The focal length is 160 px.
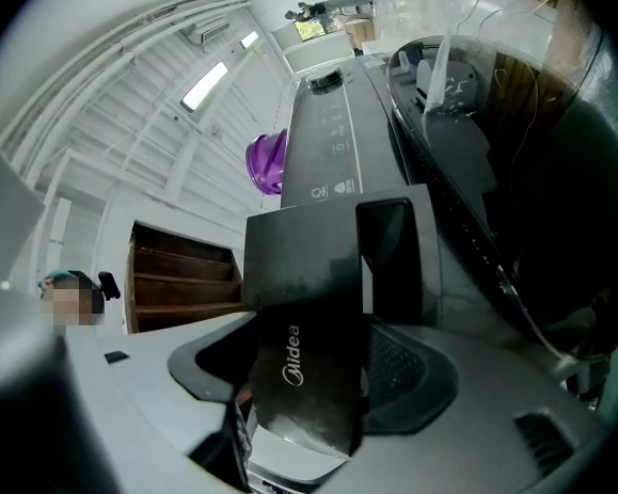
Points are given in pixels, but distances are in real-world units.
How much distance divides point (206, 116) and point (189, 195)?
3.357 ft

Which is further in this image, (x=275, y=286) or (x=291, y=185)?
(x=291, y=185)

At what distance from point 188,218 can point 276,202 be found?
212.4 cm

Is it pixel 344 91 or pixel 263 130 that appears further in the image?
pixel 263 130

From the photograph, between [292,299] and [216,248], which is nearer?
[292,299]

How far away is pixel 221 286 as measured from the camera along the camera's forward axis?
1613mm

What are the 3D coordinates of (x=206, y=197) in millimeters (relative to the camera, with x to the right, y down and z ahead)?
(-1331, -625, 1836)

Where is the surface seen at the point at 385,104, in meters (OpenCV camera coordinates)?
(0.091, -0.168, 0.140)

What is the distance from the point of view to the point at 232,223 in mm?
1954

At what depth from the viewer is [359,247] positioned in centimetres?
8.4

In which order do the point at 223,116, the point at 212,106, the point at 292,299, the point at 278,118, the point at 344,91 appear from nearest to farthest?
1. the point at 292,299
2. the point at 344,91
3. the point at 212,106
4. the point at 223,116
5. the point at 278,118

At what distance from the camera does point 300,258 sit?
0.308 ft

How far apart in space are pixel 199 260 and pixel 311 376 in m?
1.846

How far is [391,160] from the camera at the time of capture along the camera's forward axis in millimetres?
135

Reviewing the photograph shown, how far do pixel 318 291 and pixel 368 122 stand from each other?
197 millimetres

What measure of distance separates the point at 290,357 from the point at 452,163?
16.0 centimetres

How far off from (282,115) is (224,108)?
2041 mm

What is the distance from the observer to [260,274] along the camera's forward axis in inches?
3.91

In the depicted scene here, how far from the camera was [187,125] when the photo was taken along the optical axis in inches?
55.59

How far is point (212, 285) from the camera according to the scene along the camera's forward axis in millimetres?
1511

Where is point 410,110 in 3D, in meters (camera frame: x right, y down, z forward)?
(0.084, -0.112, 0.095)

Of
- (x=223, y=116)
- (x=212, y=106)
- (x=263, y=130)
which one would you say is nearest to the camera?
(x=212, y=106)

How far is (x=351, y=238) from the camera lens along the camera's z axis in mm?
86
